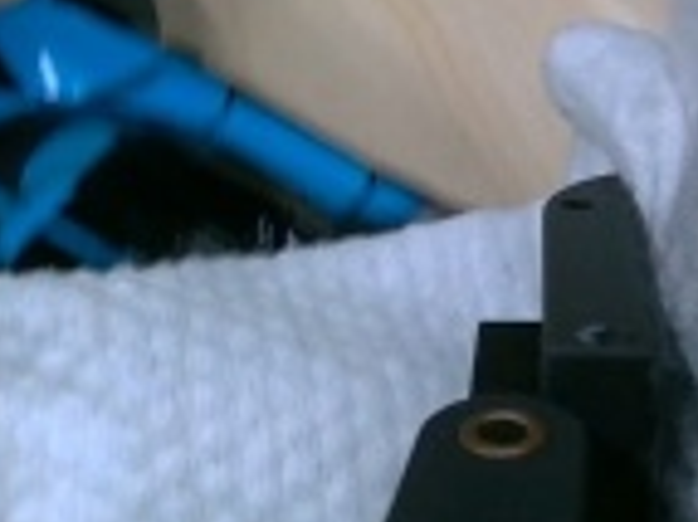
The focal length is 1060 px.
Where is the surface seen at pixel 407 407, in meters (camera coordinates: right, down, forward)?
(0.006, 0.015, 0.109)

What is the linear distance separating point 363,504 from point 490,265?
1.22 inches

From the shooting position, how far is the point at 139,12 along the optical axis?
0.177 metres

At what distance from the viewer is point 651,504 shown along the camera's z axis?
7.5cm

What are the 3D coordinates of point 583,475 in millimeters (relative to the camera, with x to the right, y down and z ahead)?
(15, 13, 65)

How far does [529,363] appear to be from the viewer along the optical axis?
8.5 centimetres

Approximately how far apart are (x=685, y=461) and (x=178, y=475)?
52 mm

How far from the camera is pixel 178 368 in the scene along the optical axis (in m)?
0.118

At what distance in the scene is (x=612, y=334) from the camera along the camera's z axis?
0.075 meters

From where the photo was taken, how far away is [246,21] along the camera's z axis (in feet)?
0.627

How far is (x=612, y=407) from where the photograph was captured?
0.073m

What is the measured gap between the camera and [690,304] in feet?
0.285

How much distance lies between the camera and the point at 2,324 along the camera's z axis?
12.6 centimetres

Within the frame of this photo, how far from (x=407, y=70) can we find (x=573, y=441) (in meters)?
0.119

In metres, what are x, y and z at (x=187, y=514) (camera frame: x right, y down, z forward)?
(-0.015, 0.024, 0.107)

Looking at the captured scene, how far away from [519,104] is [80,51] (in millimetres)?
68
